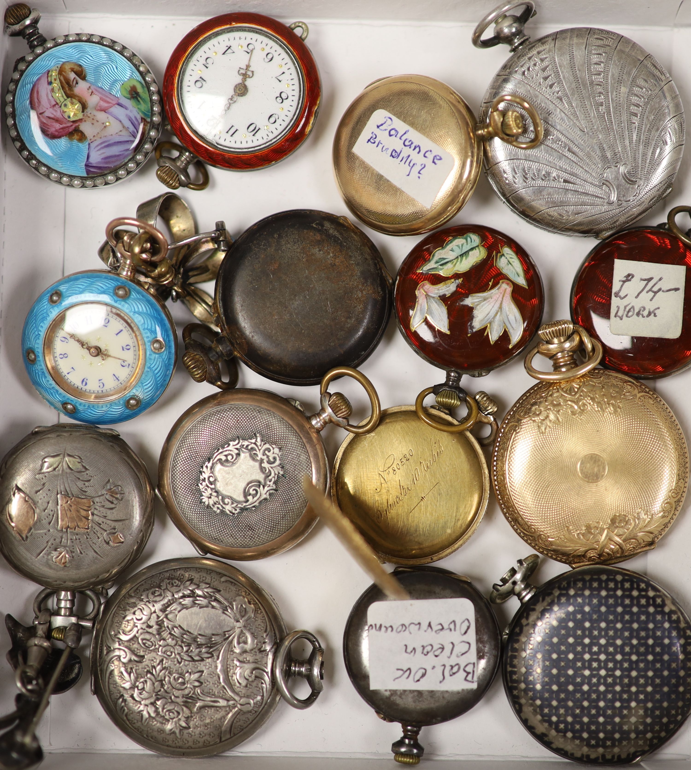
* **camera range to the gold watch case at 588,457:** 6.3 inches.
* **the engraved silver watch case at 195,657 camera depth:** 6.3 inches.
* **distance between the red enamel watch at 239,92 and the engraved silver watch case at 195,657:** 4.1 inches.
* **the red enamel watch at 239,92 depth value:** 6.3 inches.
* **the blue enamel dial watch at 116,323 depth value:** 6.3 inches.
